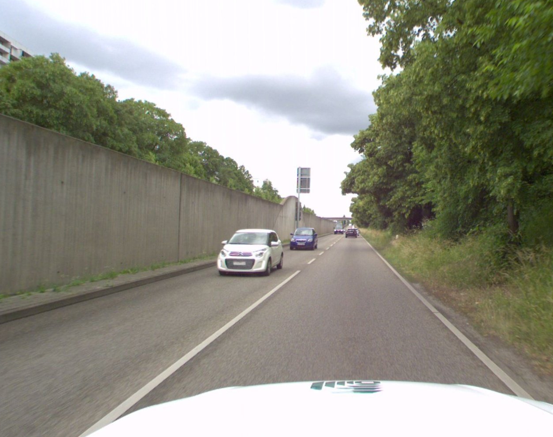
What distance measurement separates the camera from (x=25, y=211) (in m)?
9.24

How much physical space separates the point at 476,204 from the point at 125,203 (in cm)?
1240

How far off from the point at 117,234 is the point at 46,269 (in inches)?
106

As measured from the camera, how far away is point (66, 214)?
1038cm

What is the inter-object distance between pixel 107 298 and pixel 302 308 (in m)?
4.19

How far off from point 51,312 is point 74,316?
52cm

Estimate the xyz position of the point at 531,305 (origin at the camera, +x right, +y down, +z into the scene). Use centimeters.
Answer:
(383, 128, 589)

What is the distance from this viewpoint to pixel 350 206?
70.5m

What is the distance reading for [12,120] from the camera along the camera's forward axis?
8819 mm

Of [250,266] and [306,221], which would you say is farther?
[306,221]

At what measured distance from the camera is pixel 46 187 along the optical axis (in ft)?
32.0

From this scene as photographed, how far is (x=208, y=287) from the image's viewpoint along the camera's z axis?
11.1 metres

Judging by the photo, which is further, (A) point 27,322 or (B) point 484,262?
(B) point 484,262

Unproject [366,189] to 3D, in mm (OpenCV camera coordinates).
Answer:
(6254, -1930, 28374)

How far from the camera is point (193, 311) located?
314 inches

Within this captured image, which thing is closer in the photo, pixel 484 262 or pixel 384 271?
pixel 484 262

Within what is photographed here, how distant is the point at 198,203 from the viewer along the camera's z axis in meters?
18.4

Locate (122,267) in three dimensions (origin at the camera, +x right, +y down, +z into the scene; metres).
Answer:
(-4.17, 1.35, 12.74)

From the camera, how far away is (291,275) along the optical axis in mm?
13808

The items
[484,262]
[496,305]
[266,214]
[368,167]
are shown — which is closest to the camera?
[496,305]

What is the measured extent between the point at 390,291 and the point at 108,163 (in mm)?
7926

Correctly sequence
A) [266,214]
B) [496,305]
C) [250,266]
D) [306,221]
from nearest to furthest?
1. [496,305]
2. [250,266]
3. [266,214]
4. [306,221]

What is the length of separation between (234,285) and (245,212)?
14548mm
